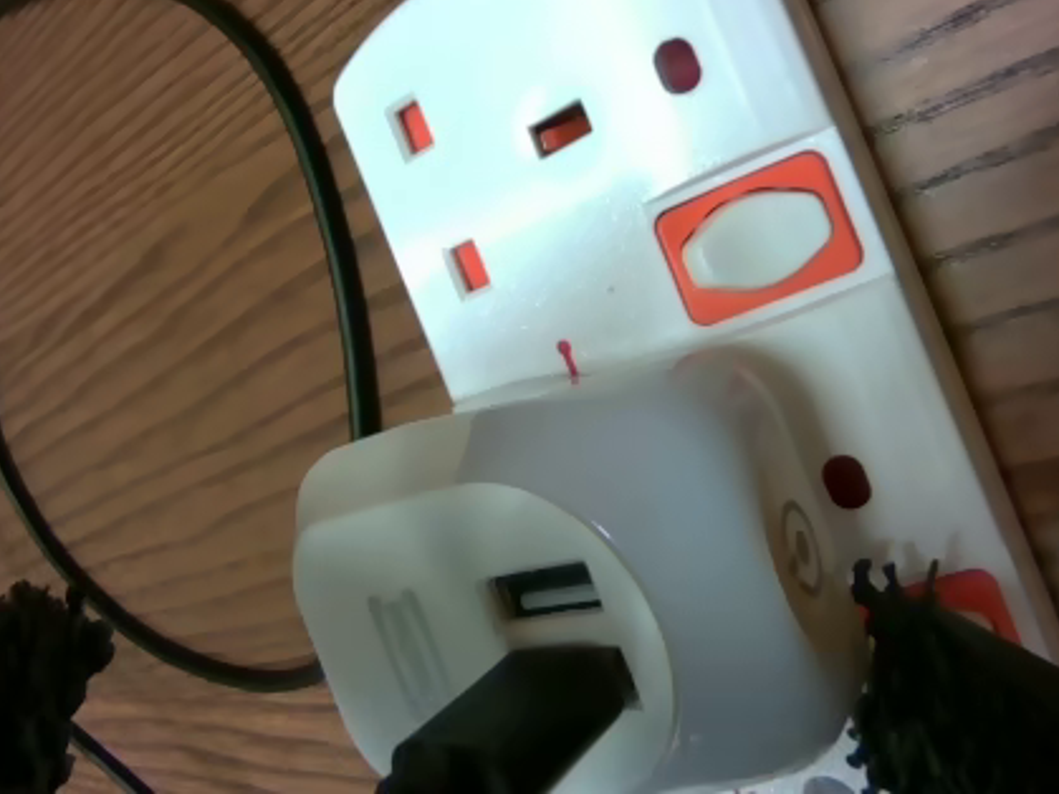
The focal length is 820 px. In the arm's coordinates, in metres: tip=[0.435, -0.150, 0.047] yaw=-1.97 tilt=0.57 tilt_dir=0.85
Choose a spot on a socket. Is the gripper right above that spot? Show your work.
Socket: at (569, 36)
Going straight down, the gripper lands at: (481, 636)
Gap right in the picture ≈ -0.005 m (as if seen from straight overhead; perspective puts the point's pixel right of the landing spot)
Gap up in the picture ≈ 0.068 m
Picture right, in the arm's axes = (cos(yaw), sin(yaw)) = (cos(-1.97), sin(-1.97)) = (-0.389, -0.921)
Picture up, in the arm's axes = (-sin(yaw), cos(yaw)) = (0.921, -0.389)
Move = gap right × picture right + gap up × picture up = -0.005 × (-0.389, -0.921) + 0.068 × (0.921, -0.389) = (0.065, -0.022) m
Goal = tip + move = (0.435, -0.150) + (0.065, -0.022) = (0.500, -0.172) m
Distance to move = √(0.065² + (-0.022)²) = 0.069 m
Lined up (within 0.02 m)? 0.069 ≥ 0.02, so no
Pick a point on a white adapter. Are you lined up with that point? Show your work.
White adapter: at (539, 514)
Going straight down, the gripper lands at: (481, 636)
Gap right in the picture ≈ 0.009 m
Gap up in the picture ≈ 0.020 m
Picture right, in the arm's axes = (cos(yaw), sin(yaw)) = (cos(-1.97), sin(-1.97)) = (-0.389, -0.921)
Picture up, in the arm's axes = (-sin(yaw), cos(yaw)) = (0.921, -0.389)
Move = gap right × picture right + gap up × picture up = 0.009 × (-0.389, -0.921) + 0.020 × (0.921, -0.389) = (0.015, -0.016) m
Goal = tip + move = (0.435, -0.150) + (0.015, -0.016) = (0.450, -0.166) m
Distance to move = √(0.015² + (-0.016)²) = 0.022 m
Lined up (within 0.02 m)? 0.022 ≥ 0.02, so no
